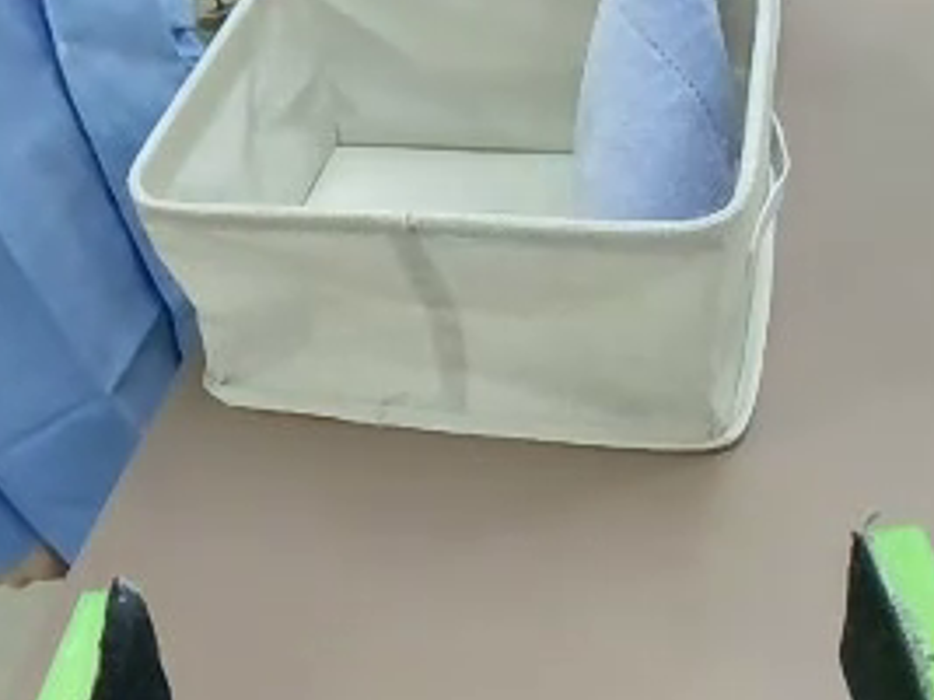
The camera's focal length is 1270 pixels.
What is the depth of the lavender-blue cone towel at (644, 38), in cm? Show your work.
Physical span ≈ 6.4 cm
Edge pixels: (592, 38), (725, 38)
Span in pixels = 725 − 592 = 133 px
Depth = focal length × physical span / span in pixels = 1270 × 6.4 / 133 = 61.1 cm
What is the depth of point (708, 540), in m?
0.533
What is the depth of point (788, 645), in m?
0.486
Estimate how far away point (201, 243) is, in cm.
56.7
